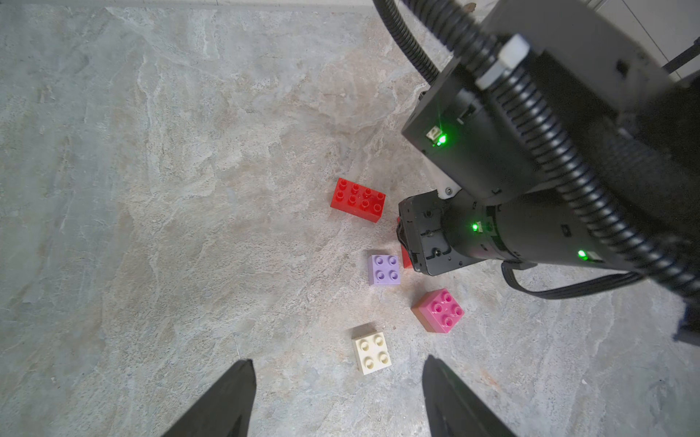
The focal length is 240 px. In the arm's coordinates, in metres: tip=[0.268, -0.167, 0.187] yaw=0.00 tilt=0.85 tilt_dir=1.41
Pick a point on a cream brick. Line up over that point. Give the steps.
Cream brick: pixel (373, 352)
Where the gripper would land: (310, 342)
Gap right in the picture ≈ 0.063 m
Gap up in the picture ≈ -0.008 m
Picture right, in the arm's axes = (cos(yaw), sin(yaw)) = (cos(0.00), sin(0.00)) = (1.000, 0.000)
Picture up, in the arm's axes = (-sin(yaw), cos(yaw)) = (0.000, 1.000)
Move = gap right × picture right + gap up × picture up = 0.063 × (1.000, 0.000) + (-0.008) × (0.000, 1.000) = (0.063, -0.008) m
Target = tip + move = (0.268, -0.167) + (0.063, -0.008) = (0.331, -0.175) m
Length of the move = √(0.063² + (-0.008)²) = 0.064 m
Lined up before the move (within 0.02 m)? 0.064 ≥ 0.02, so no
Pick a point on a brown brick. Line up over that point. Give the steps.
Brown brick: pixel (421, 317)
Where the gripper would land: (310, 342)
Gap right in the picture ≈ 0.121 m
Gap up in the picture ≈ 0.023 m
Picture right, in the arm's axes = (cos(yaw), sin(yaw)) = (cos(0.00), sin(0.00)) = (1.000, 0.000)
Picture up, in the arm's axes = (-sin(yaw), cos(yaw)) = (0.000, 1.000)
Move = gap right × picture right + gap up × picture up = 0.121 × (1.000, 0.000) + 0.023 × (0.000, 1.000) = (0.121, 0.023) m
Target = tip + move = (0.268, -0.167) + (0.121, 0.023) = (0.389, -0.144) m
Length of the move = √(0.121² + 0.023²) = 0.123 m
Lined up before the move (within 0.02 m)? 0.123 ≥ 0.02, so no
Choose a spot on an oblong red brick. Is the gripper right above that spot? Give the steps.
Oblong red brick: pixel (357, 199)
Where the gripper would land: (310, 342)
Gap right in the picture ≈ 0.049 m
Gap up in the picture ≈ 0.147 m
Picture right, in the arm's axes = (cos(yaw), sin(yaw)) = (cos(0.00), sin(0.00)) = (1.000, 0.000)
Picture up, in the arm's axes = (-sin(yaw), cos(yaw)) = (0.000, 1.000)
Move = gap right × picture right + gap up × picture up = 0.049 × (1.000, 0.000) + 0.147 × (0.000, 1.000) = (0.049, 0.147) m
Target = tip + move = (0.268, -0.167) + (0.049, 0.147) = (0.317, -0.020) m
Length of the move = √(0.049² + 0.147²) = 0.155 m
Lined up (within 0.02 m)? 0.155 ≥ 0.02, so no
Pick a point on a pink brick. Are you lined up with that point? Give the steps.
Pink brick: pixel (441, 311)
Where the gripper would land: (310, 342)
Gap right in the picture ≈ 0.129 m
Gap up in the picture ≈ 0.028 m
Picture right, in the arm's axes = (cos(yaw), sin(yaw)) = (cos(0.00), sin(0.00)) = (1.000, 0.000)
Picture up, in the arm's axes = (-sin(yaw), cos(yaw)) = (0.000, 1.000)
Move = gap right × picture right + gap up × picture up = 0.129 × (1.000, 0.000) + 0.028 × (0.000, 1.000) = (0.129, 0.028) m
Target = tip + move = (0.268, -0.167) + (0.129, 0.028) = (0.397, -0.139) m
Length of the move = √(0.129² + 0.028²) = 0.132 m
Lined up (within 0.02 m)? 0.132 ≥ 0.02, so no
